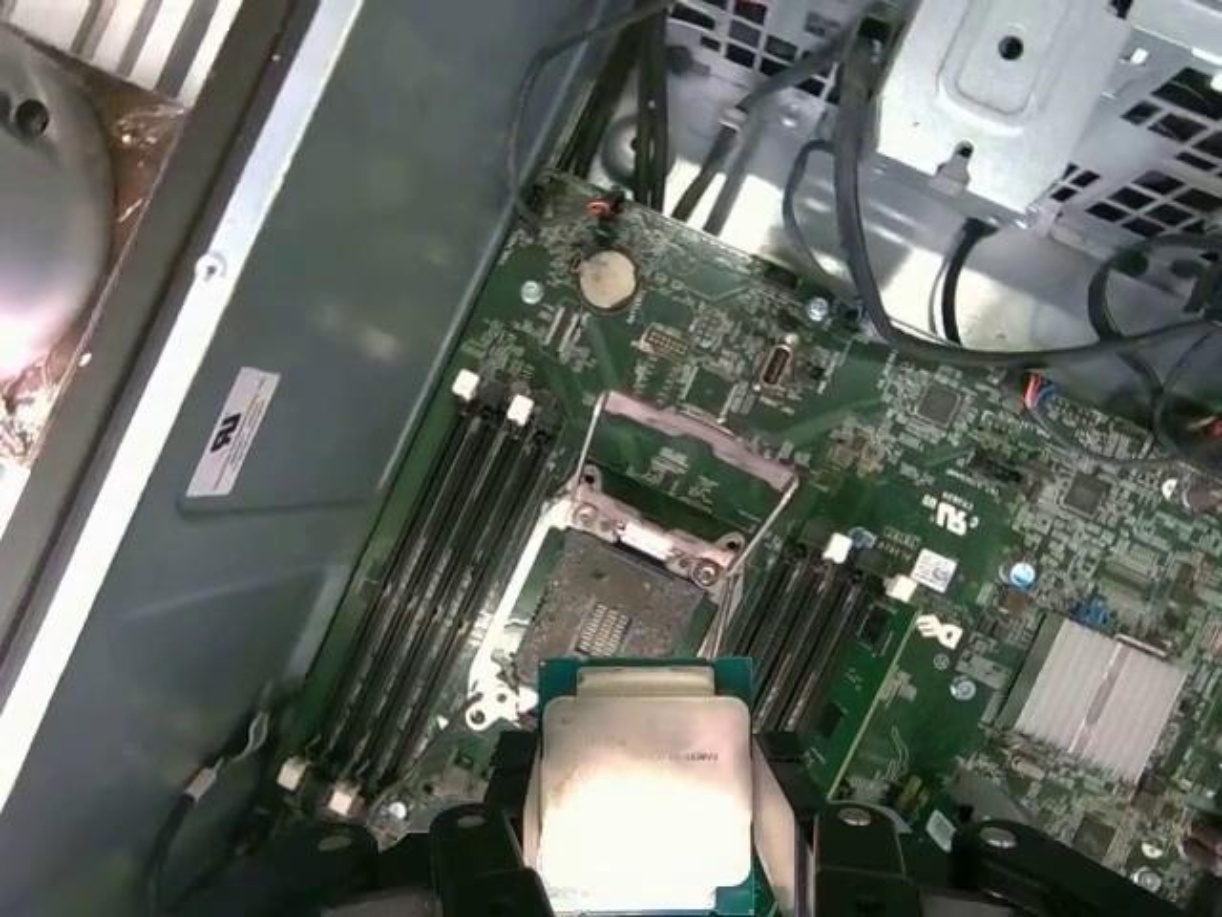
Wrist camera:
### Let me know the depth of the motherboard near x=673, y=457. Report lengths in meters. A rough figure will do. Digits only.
0.27

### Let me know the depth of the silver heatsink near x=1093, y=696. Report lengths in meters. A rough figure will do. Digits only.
0.25

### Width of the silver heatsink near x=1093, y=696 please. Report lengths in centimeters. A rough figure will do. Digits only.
5

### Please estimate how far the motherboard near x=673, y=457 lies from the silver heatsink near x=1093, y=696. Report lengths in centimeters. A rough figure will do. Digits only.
16

